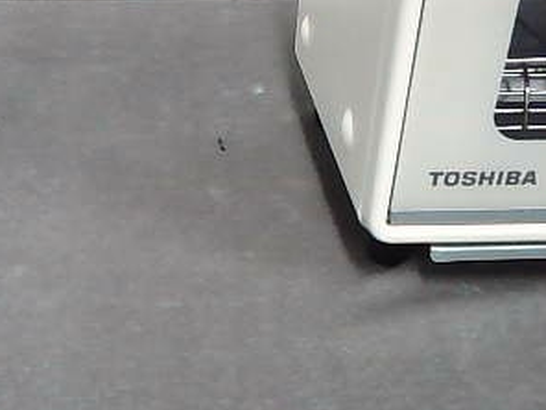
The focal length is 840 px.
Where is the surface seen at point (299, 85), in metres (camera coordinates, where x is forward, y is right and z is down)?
(0.560, 0.017, -0.078)

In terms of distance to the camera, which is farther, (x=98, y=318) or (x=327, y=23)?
(x=327, y=23)

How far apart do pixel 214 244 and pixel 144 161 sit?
9.3 centimetres

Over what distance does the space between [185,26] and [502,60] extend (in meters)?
0.380

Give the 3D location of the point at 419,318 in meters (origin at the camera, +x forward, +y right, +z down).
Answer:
(0.350, 0.059, 0.047)

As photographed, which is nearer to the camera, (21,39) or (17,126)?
(17,126)

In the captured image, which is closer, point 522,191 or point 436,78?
point 436,78

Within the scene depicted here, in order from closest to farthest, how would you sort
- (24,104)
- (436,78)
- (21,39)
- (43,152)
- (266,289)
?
(436,78), (266,289), (43,152), (24,104), (21,39)

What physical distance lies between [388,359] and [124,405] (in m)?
0.103

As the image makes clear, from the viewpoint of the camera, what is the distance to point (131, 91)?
0.543 metres

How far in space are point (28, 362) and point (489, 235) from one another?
19.1cm

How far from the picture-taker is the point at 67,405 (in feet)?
0.958

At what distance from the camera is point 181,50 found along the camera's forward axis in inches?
24.01

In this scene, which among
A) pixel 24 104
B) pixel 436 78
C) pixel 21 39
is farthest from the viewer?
pixel 21 39

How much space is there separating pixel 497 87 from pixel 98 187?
207 millimetres

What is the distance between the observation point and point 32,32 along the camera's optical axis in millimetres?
631

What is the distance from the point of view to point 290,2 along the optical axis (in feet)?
2.331

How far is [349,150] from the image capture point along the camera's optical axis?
1.215ft

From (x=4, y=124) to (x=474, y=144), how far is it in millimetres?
286

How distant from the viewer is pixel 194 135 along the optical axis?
0.490m

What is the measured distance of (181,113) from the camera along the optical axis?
20.29 inches

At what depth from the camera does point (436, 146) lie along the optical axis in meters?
0.331

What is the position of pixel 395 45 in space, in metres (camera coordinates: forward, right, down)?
(0.307, 0.042, -0.056)
